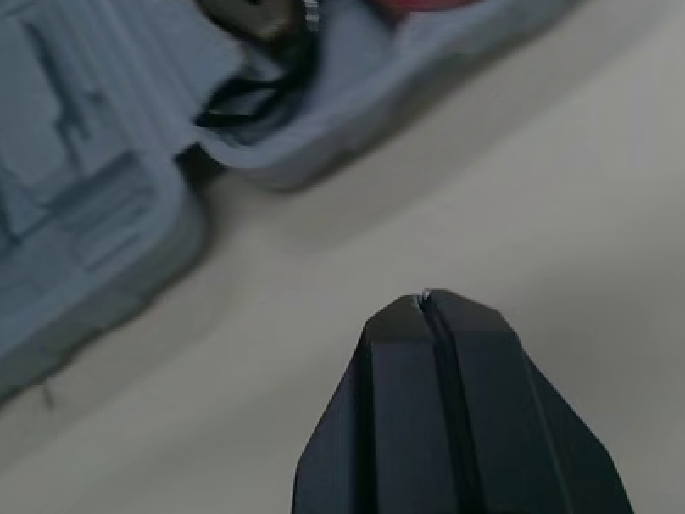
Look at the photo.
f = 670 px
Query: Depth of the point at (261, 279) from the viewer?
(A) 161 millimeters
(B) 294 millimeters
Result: A
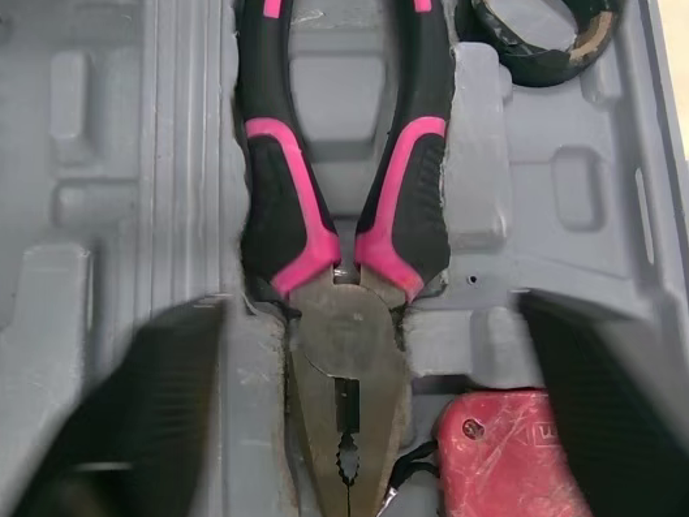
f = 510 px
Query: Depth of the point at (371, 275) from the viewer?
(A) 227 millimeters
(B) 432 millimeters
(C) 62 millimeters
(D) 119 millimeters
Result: D
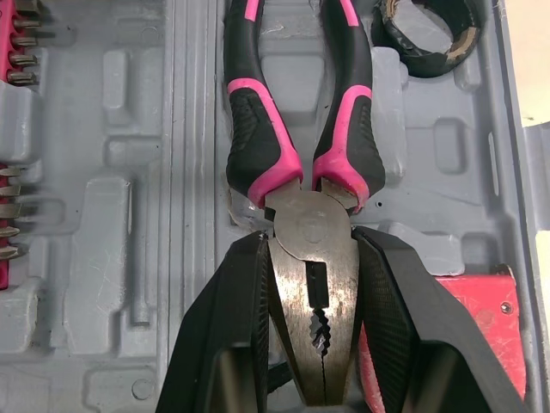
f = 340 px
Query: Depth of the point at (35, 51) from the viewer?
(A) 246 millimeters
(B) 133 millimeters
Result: B
